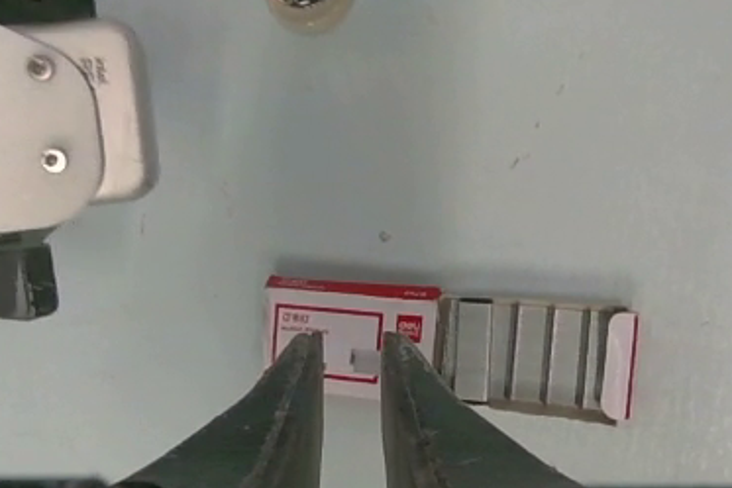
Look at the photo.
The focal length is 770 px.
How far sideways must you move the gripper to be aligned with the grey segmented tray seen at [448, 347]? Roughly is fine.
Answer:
right by 35 mm
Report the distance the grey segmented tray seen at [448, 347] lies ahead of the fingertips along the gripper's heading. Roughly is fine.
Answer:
73 mm
